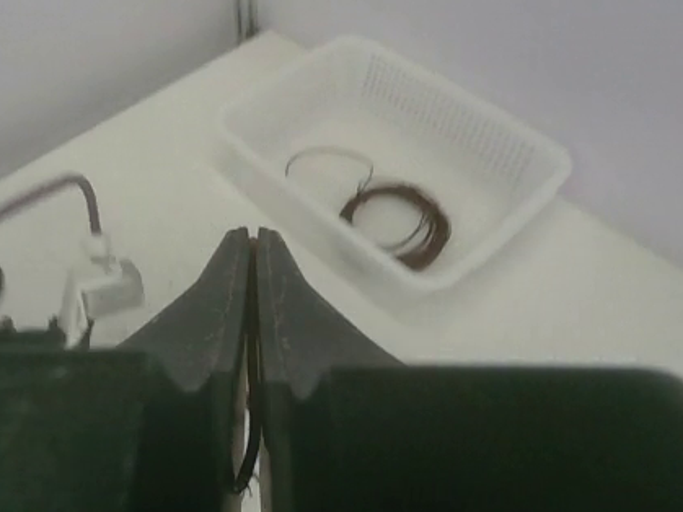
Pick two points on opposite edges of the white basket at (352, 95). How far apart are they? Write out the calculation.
True size ≈ 27.0 cm
Edge pixels: (312, 249), (447, 79)
Size in pixels = √((447 − 312)² + (249 − 79)²) = 217 px
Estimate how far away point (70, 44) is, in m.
0.89
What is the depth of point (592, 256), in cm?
72.3
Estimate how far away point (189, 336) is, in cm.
8.5
